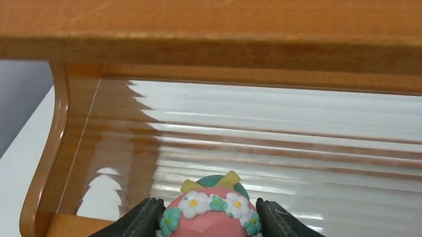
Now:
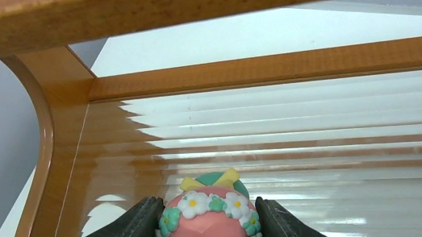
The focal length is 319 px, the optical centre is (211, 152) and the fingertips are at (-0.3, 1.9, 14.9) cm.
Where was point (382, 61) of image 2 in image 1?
[378, 83]
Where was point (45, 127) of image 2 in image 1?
[61, 99]
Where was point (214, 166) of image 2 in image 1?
[213, 154]
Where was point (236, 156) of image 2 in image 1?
[236, 148]
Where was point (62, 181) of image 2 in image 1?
[71, 151]
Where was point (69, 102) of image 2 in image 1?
[84, 75]
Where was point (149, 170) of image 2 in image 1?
[146, 149]
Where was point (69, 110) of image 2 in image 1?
[83, 82]
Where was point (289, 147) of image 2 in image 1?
[287, 147]
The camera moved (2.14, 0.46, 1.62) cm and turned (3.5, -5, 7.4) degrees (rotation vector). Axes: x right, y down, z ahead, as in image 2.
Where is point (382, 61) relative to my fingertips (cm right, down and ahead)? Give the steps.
In image 1: (378, 83)
Lens distortion: small
Corrected for the turn = (378, 83) rotated by (-3.5, 5, -7.4) degrees = (403, 77)
Disparity in x = 403 − 382 = 21 px
Pixels from centre = 403 − 211 = 192 px
Depth = (focal length × move right − pixels from centre × move ahead) ÷ disparity = (319 × 2.14 − 192 × 1.62) ÷ 21 = (682.66 − 311.04) ÷ 21 = 371.62 ÷ 21 = 17.7 cm
Right of the camera = (x − centre x) × depth ÷ focal length = (382 − 211) × 17.7 ÷ 319 = 9.5 cm
Down from the camera = (y − centre y) × depth ÷ focal length = (61 − 152) × 17.7 ÷ 319 = -5.0 cm
Offset = (right, down, depth) − fingertips = (9.5, -5.0, 17.7) − (-0.3, 1.9, 14.9) = (9.8, -6.9, 2.8) cm
Between the fingers? no
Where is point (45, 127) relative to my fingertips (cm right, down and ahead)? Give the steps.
In image 1: (61, 99)
Lens distortion: small
Corrected for the turn = (61, 99) rotated by (-3.5, 5, -7.4) degrees = (90, 137)
Disparity in x = 90 − 45 = 45 px
Pixels from centre = 90 − 211 = -121 px
Depth = (focal length × move right − pixels from centre × move ahead) ÷ disparity = (319 × 2.14 − (-121) × 1.62) ÷ 45 = (682.66 − (-196.02)) ÷ 45 = 878.68 ÷ 45 = 19.5 cm
Right of the camera = (x − centre x) × depth ÷ focal length = (45 − 211) × 19.5 ÷ 319 = -10.1 cm
Down from the camera = (y − centre y) × depth ÷ focal length = (127 − 152) × 19.5 ÷ 319 = -1.5 cm
Offset = (right, down, depth) − fingertips = (-10.1, -1.5, 19.5) − (-0.3, 1.9, 14.9) = (-9.8, -3.4, 4.6) cm
Between the fingers? no
